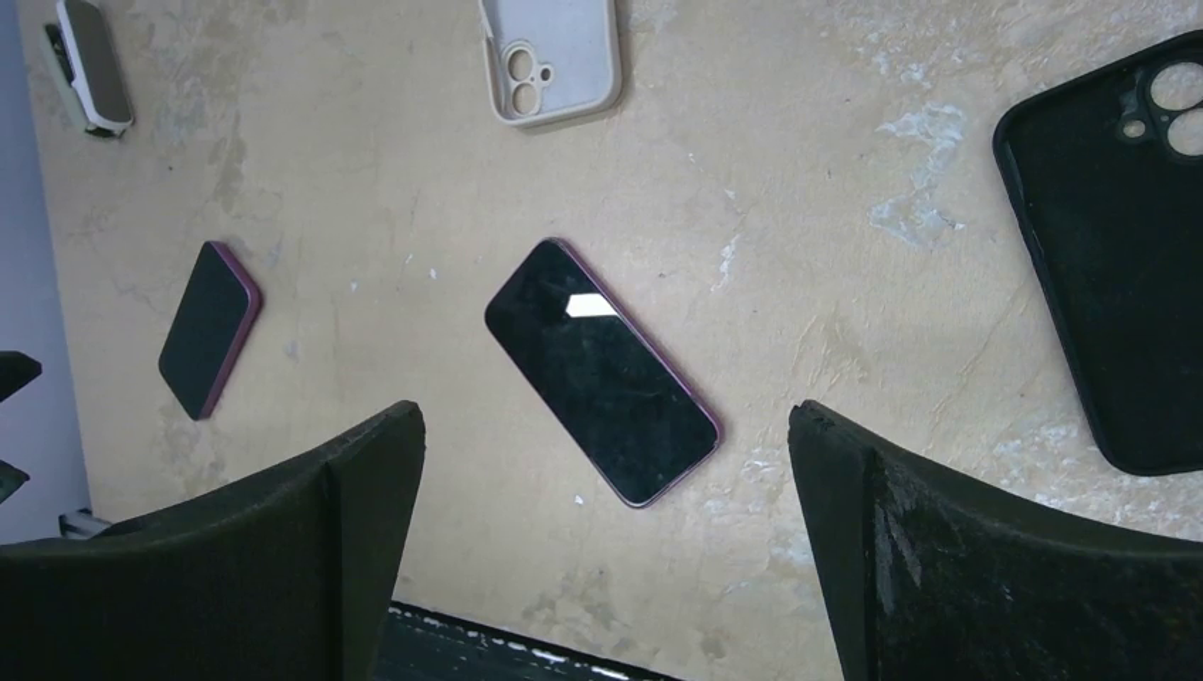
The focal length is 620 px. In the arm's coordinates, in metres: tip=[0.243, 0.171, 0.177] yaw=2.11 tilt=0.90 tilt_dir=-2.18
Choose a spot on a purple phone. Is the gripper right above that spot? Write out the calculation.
Purple phone: pixel (223, 298)
Spot straight below the gripper: (772, 350)
Offset right in the picture ≈ -0.410 m
Offset up in the picture ≈ 0.024 m
Picture right, in the arm's axes = (cos(yaw), sin(yaw)) = (cos(2.11), sin(2.11)) = (-0.513, 0.858)
Picture up, in the arm's axes = (-sin(yaw), cos(yaw)) = (-0.858, -0.513)
Move = offset right · picture right + offset up · picture up = -0.410 · (-0.513, 0.858) + 0.024 · (-0.858, -0.513) = (0.190, -0.364) m
New position = tip + move = (0.243, 0.171) + (0.190, -0.364) = (0.433, -0.193) m
Length of the move = √(0.190² + (-0.364)²) = 0.411 m
Lined up (within 0.02 m)? 0.411 ≥ 0.02, so no
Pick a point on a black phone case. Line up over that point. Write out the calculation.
Black phone case: pixel (1104, 190)
Spot straight below the gripper: (772, 350)
Offset right in the picture ≈ 0.124 m
Offset up in the picture ≈ 0.065 m
Picture right, in the arm's axes = (cos(yaw), sin(yaw)) = (cos(2.11), sin(2.11)) = (-0.513, 0.858)
Picture up, in the arm's axes = (-sin(yaw), cos(yaw)) = (-0.858, -0.513)
Move = offset right · picture right + offset up · picture up = 0.124 · (-0.513, 0.858) + 0.065 · (-0.858, -0.513) = (-0.119, 0.073) m
New position = tip + move = (0.243, 0.171) + (-0.119, 0.073) = (0.124, 0.244) m
Length of the move = √((-0.119)² + 0.073²) = 0.140 m
Already lined up (within 0.02 m)? 0.140 ≥ 0.02, so no
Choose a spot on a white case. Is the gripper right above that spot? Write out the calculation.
White case: pixel (565, 29)
Spot straight below the gripper: (772, 350)
Offset right in the picture ≈ -0.109 m
Offset up in the picture ≈ 0.166 m
Picture right, in the arm's axes = (cos(yaw), sin(yaw)) = (cos(2.11), sin(2.11)) = (-0.513, 0.858)
Picture up, in the arm's axes = (-sin(yaw), cos(yaw)) = (-0.858, -0.513)
Move = offset right · picture right + offset up · picture up = -0.109 · (-0.513, 0.858) + 0.166 · (-0.858, -0.513) = (-0.087, -0.179) m
New position = tip + move = (0.243, 0.171) + (-0.087, -0.179) = (0.156, -0.008) m
Length of the move = √((-0.087)² + (-0.179)²) = 0.199 m
Lined up (within 0.02 m)? 0.199 ≥ 0.02, so no
